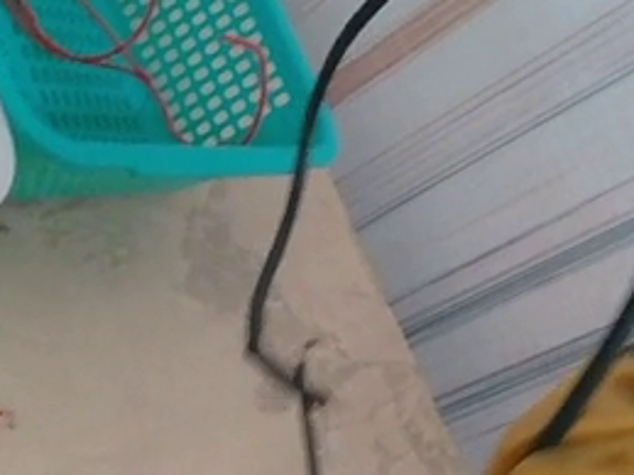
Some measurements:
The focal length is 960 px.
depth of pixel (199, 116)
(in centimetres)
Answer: Roughly 62.5 cm from the viewpoint.
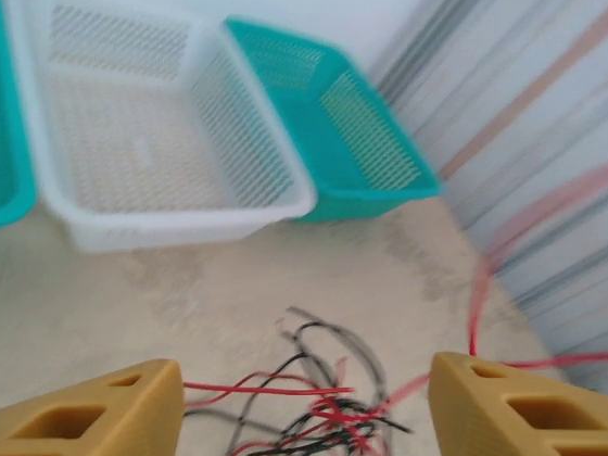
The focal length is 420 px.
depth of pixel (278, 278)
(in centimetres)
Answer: Roughly 50.9 cm from the viewpoint.
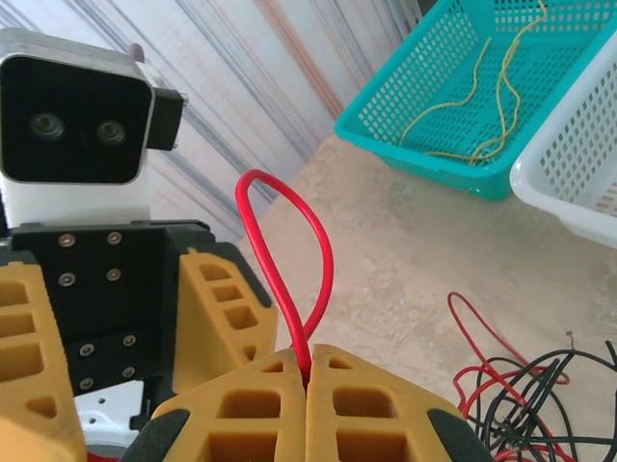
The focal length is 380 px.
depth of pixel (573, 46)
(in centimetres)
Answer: Roughly 52.1 cm from the viewpoint.
